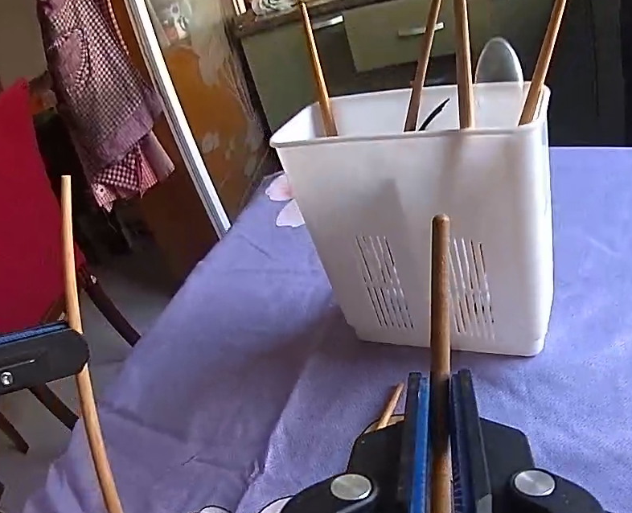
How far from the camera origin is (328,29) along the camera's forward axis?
1.598 meters

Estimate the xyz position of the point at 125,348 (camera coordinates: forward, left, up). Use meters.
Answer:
(1.713, 0.716, -0.324)

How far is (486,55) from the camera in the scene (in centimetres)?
24.2

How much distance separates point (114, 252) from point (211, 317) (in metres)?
2.194

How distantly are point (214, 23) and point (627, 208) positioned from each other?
61.69 inches

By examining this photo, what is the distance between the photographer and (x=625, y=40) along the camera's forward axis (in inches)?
46.45

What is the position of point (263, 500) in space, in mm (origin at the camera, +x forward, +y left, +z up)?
(267, 37, -142)

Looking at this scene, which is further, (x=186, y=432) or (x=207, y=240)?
(x=207, y=240)

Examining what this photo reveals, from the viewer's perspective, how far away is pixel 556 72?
1560 millimetres

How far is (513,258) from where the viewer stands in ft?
0.779

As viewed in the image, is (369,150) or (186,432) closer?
(369,150)

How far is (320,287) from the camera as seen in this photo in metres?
0.414

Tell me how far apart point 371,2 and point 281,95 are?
19.03 inches

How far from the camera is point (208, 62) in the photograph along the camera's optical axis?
150.6 cm

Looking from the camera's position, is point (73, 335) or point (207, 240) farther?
point (207, 240)

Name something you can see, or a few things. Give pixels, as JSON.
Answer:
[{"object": "darker chopstick", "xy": [440, 304]}]

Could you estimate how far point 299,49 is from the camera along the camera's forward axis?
166.9cm

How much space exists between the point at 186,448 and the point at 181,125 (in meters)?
1.096
